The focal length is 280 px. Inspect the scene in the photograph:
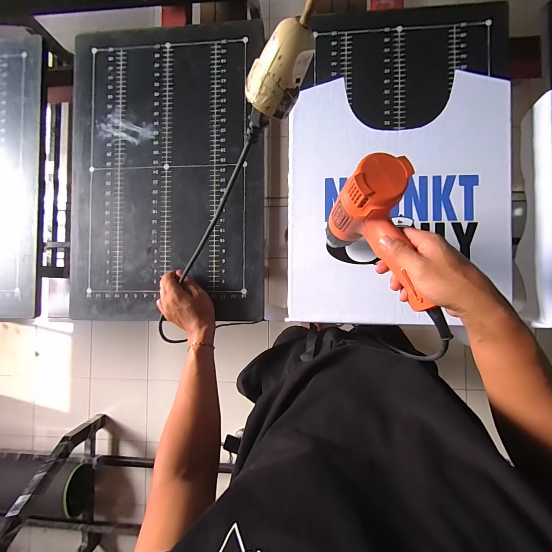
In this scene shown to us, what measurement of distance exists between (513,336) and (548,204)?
427 millimetres

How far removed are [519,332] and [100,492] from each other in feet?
6.666

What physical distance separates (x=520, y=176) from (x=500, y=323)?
1.634 ft

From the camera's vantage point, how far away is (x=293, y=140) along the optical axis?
1.823 feet

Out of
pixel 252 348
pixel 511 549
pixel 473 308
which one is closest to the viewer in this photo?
pixel 511 549

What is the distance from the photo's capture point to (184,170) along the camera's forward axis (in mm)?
576

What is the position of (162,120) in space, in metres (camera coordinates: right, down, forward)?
(-0.232, -0.318, 0.583)

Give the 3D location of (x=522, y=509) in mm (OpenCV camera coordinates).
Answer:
(158, 149, 182)

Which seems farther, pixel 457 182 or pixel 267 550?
pixel 457 182

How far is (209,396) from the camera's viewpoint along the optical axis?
44.7 centimetres

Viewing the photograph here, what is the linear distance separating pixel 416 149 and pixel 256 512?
1.941 ft

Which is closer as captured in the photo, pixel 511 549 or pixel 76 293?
pixel 511 549

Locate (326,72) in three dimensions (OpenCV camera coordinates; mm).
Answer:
(99, -399, 558)

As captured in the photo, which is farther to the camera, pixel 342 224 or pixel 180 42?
pixel 180 42

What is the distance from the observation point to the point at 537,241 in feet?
1.780

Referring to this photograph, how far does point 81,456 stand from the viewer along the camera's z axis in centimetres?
144.4

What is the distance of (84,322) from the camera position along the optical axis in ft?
5.166

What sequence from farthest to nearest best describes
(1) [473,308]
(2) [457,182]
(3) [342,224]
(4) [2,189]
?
(4) [2,189], (2) [457,182], (3) [342,224], (1) [473,308]

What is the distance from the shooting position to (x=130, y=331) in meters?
1.776

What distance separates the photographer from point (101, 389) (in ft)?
5.370

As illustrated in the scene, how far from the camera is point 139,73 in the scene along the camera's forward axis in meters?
0.592

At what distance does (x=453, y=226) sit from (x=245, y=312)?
42.2 cm

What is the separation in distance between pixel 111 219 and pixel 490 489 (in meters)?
0.677
